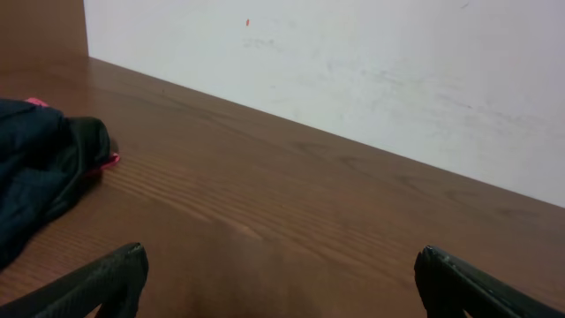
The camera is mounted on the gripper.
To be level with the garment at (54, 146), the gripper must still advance 8 inches.
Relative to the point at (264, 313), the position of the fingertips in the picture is higher.
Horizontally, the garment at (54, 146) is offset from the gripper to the left.
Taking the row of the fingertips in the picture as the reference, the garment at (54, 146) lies above it.
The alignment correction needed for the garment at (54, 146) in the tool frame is 10 inches to the left and 2 inches down.
